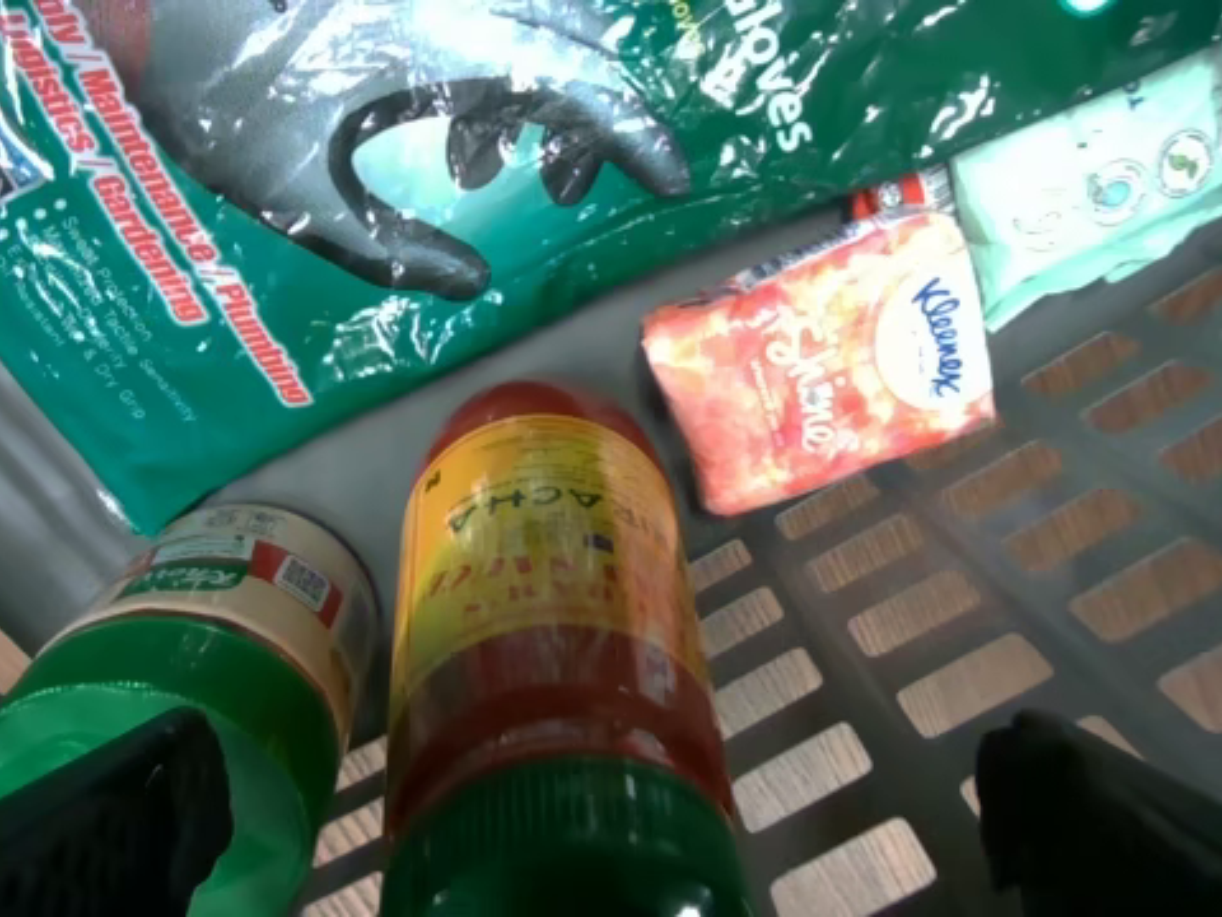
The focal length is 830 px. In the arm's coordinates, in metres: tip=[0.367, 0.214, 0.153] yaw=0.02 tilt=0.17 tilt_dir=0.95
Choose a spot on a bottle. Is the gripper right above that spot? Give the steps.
Bottle: pixel (558, 788)
Where the gripper would land: (562, 440)
Error right in the image ≈ -0.005 m
Error up in the image ≈ -0.004 m
Image right, in the arm's axes = (cos(yaw), sin(yaw)) = (cos(0.02), sin(0.02)) = (1.000, 0.020)
Image up, in the arm's axes = (-sin(yaw), cos(yaw)) = (-0.020, 1.000)
Move = error right * image right + error up * image up = -0.005 * (1.000, 0.020) + (-0.004) * (-0.020, 1.000) = (-0.005, -0.004) m
Target = tip + move = (0.367, 0.214) + (-0.005, -0.004) = (0.362, 0.210) m
Length of the move = sqrt((-0.005)^2 + (-0.004)^2) = 0.006 m
Lined up (within 0.02 m)? 0.006 < 0.02, so yes
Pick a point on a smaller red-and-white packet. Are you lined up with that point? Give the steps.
Smaller red-and-white packet: pixel (826, 373)
Where the gripper would land: (562, 440)
Error right in the image ≈ 0.063 m
Error up in the image ≈ 0.020 m
Image right, in the arm's axes = (cos(yaw), sin(yaw)) = (cos(0.02), sin(0.02)) = (1.000, 0.020)
Image up, in the arm's axes = (-sin(yaw), cos(yaw)) = (-0.020, 1.000)
Move = error right * image right + error up * image up = 0.063 * (1.000, 0.020) + 0.020 * (-0.020, 1.000) = (0.063, 0.021) m
Target = tip + move = (0.367, 0.214) + (0.063, 0.021) = (0.430, 0.235) m
Length of the move = sqrt(0.063^2 + 0.021^2) = 0.066 m
Lined up (within 0.02 m)? 0.066 >= 0.02, so no
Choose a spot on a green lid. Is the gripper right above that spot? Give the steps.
Green lid: pixel (502, 854)
Where the gripper would land: (562, 440)
Error right in the image ≈ -0.012 m
Error up in the image ≈ -0.008 m
Image right, in the arm's axes = (cos(yaw), sin(yaw)) = (cos(0.02), sin(0.02)) = (1.000, 0.020)
Image up, in the arm's axes = (-sin(yaw), cos(yaw)) = (-0.020, 1.000)
Move = error right * image right + error up * image up = -0.012 * (1.000, 0.020) + (-0.008) * (-0.020, 1.000) = (-0.012, -0.008) m
Target = tip + move = (0.367, 0.214) + (-0.012, -0.008) = (0.355, 0.206) m
Length of the move = sqrt((-0.012)^2 + (-0.008)^2) = 0.014 m
Lined up (within 0.02 m)? 0.014 < 0.02, so yes
